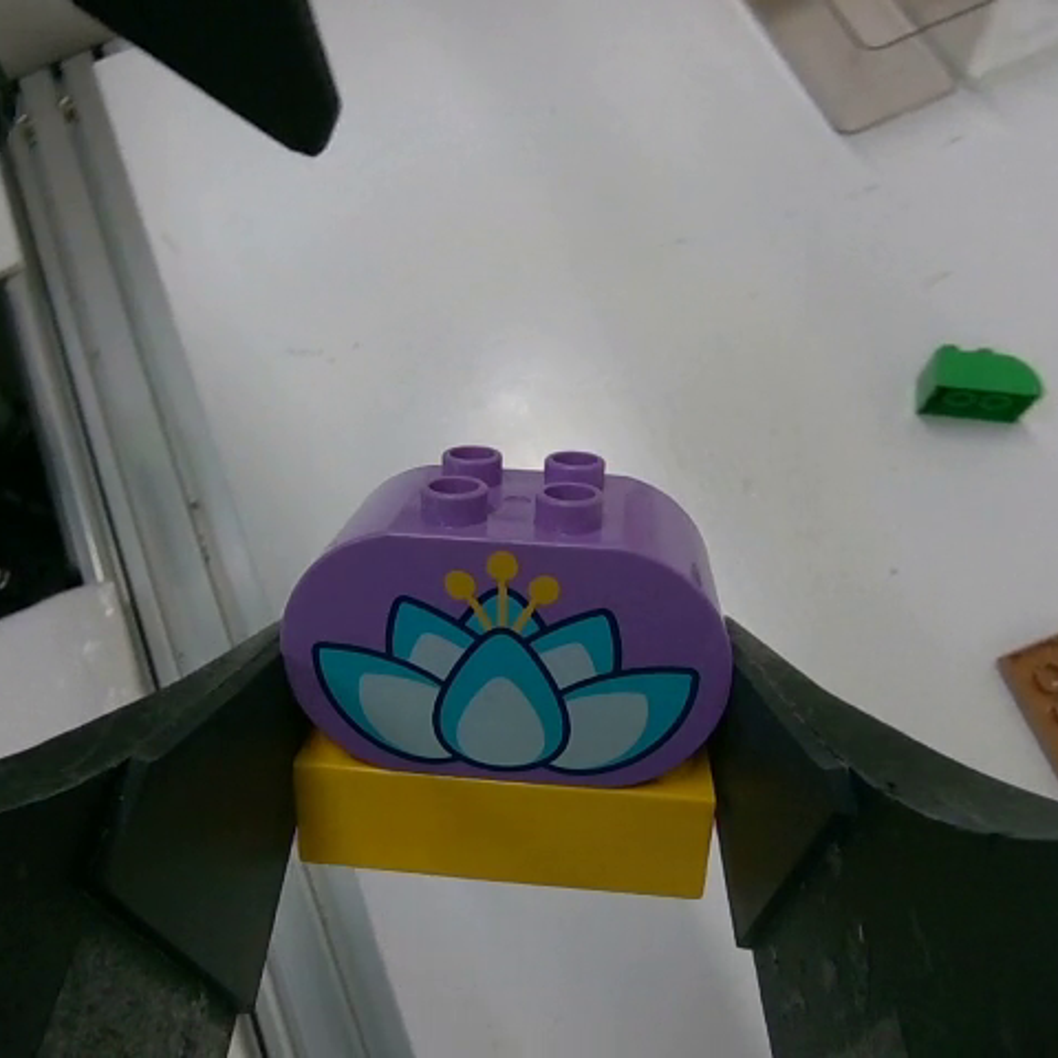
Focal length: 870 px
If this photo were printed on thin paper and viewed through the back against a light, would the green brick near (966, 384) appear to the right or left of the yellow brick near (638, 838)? left
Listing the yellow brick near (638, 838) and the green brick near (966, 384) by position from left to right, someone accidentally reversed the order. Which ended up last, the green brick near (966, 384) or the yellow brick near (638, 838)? the yellow brick
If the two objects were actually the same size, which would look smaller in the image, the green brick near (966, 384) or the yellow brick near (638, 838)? the green brick
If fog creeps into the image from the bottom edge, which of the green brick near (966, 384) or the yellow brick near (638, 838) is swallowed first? the yellow brick
